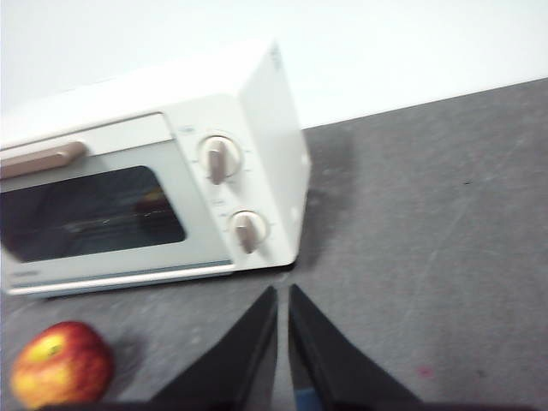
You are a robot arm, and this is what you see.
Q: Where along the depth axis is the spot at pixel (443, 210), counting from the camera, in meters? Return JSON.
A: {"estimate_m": 0.430}
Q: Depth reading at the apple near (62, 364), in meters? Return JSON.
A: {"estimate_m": 0.304}
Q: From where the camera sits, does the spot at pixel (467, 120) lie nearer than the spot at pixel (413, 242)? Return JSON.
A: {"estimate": false}
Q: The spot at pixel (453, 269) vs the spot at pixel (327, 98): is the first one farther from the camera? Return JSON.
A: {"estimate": false}
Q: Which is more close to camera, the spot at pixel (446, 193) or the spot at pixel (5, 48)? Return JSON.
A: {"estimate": "spot at pixel (446, 193)"}
